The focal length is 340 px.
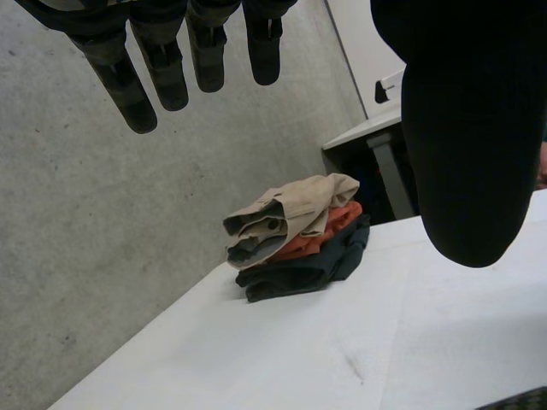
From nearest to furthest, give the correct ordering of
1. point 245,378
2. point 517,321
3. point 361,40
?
point 517,321 < point 245,378 < point 361,40

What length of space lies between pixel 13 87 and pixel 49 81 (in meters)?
0.070

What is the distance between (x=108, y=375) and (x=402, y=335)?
0.484 metres

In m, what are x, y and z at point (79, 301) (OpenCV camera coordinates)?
(-0.364, 0.176, 0.621)

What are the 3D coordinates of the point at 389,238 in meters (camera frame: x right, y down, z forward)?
(0.216, 0.058, 0.629)

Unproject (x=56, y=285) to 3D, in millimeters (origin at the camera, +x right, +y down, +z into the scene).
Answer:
(-390, 140, 597)

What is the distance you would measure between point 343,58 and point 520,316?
2.499m

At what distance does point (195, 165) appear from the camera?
0.958 m

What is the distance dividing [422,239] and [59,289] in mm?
647

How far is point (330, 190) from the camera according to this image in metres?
0.587

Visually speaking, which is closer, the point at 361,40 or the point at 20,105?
the point at 20,105

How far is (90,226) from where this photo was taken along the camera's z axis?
0.672 m

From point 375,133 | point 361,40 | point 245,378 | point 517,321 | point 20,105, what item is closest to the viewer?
point 517,321

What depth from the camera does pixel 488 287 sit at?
387mm

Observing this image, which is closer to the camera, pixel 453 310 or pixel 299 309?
pixel 453 310

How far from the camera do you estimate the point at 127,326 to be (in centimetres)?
68.5

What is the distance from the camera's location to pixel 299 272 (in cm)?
55.5

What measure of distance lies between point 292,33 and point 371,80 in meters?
0.714

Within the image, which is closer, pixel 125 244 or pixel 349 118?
pixel 125 244

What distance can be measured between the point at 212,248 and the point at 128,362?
0.401 m

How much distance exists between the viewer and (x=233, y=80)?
122.1 centimetres

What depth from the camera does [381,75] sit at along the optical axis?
86.55 inches

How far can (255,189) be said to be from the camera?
46.05 inches
